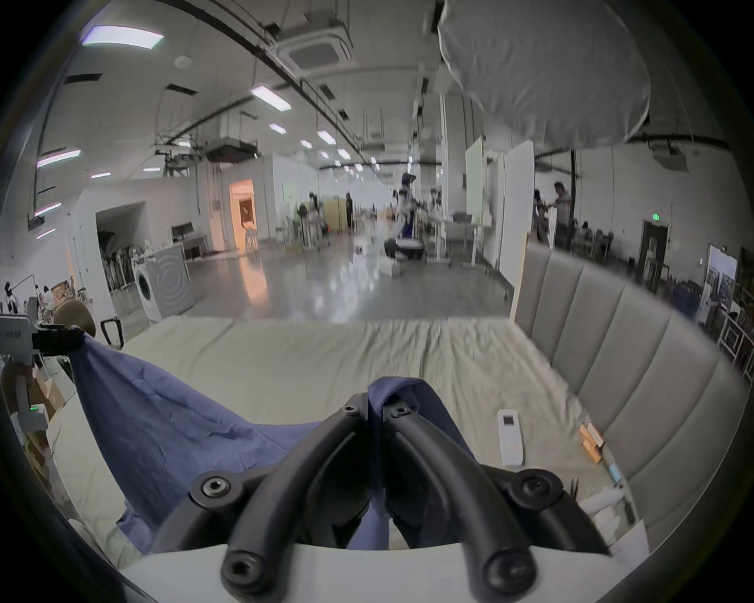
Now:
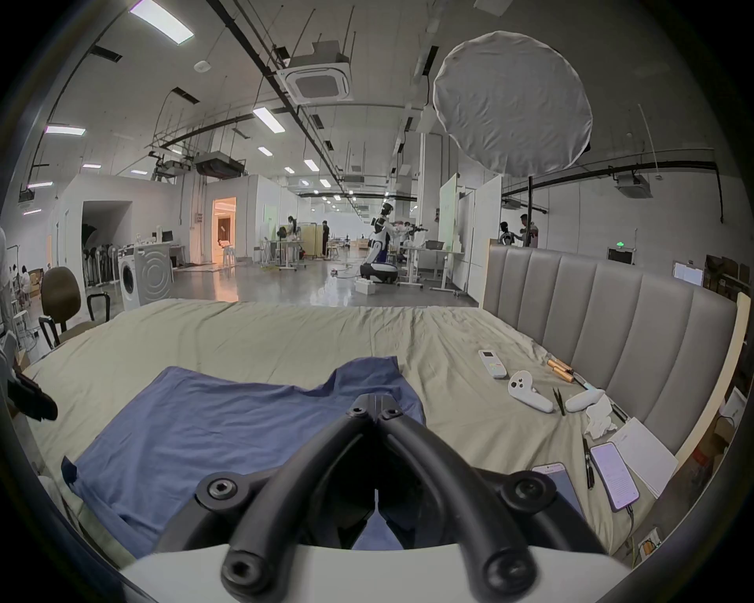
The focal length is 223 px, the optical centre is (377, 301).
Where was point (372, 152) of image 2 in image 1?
[390, 118]
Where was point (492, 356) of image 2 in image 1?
[513, 425]
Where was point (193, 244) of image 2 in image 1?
[214, 232]
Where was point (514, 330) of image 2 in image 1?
[549, 365]
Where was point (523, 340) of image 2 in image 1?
[557, 387]
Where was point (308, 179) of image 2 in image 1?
[327, 151]
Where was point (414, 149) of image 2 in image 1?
[434, 112]
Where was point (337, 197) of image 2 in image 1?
[359, 166]
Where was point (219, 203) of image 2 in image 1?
[236, 187]
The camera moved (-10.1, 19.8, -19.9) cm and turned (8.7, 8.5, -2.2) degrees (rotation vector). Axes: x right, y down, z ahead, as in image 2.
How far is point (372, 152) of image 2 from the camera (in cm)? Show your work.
Match in image 1: (390, 118)
Lens distortion: too large to triangulate
Depth by eye ≈ 675.9 cm
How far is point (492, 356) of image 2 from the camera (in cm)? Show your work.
Match in image 1: (513, 425)
Lens distortion: too large to triangulate
Depth by eye ≈ 60.4 cm
